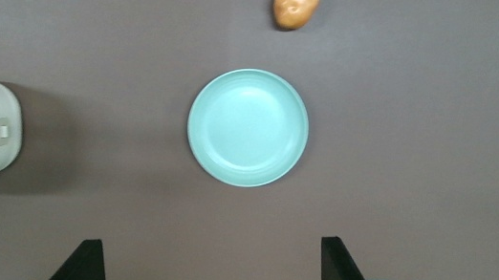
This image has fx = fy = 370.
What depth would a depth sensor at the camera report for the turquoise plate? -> Maybe 631 mm.
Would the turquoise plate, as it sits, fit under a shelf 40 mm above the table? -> Yep
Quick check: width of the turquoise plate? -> 201 mm
